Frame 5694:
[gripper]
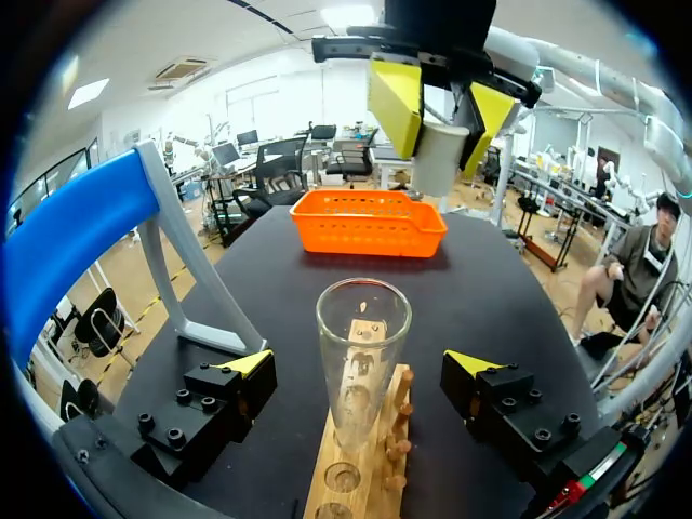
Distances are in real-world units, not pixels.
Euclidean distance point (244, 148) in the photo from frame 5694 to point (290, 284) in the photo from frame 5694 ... 5.63 metres.
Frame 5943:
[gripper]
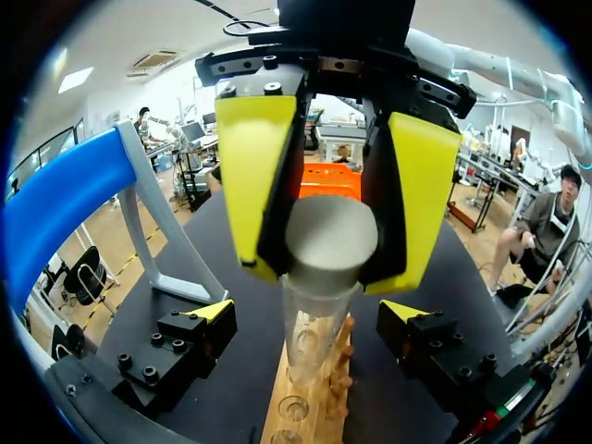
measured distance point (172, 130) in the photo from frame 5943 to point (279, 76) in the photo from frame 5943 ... 2.78 metres.
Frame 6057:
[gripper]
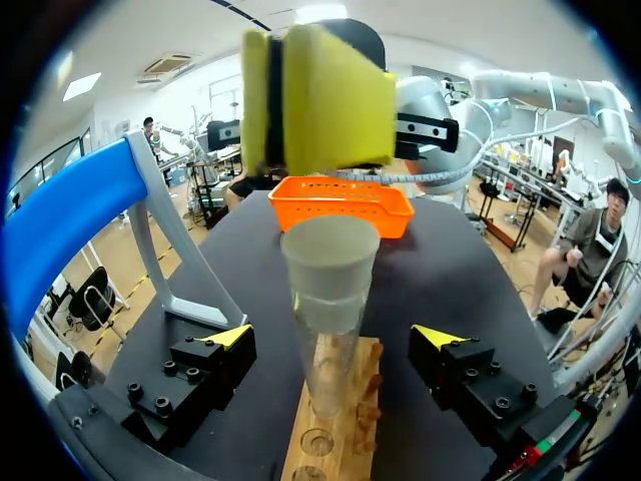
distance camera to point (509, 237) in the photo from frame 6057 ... 1.68 metres.
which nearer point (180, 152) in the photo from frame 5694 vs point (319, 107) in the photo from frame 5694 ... Point (180, 152) in the photo from frame 5694.
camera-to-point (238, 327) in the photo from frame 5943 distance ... 0.24 metres.
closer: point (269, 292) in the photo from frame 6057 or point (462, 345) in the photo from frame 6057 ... Point (462, 345) in the photo from frame 6057.
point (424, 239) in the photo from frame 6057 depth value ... 0.44 metres.
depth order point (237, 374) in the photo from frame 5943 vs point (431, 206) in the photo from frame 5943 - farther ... Point (237, 374) in the photo from frame 5943.
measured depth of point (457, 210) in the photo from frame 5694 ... 2.30 metres.
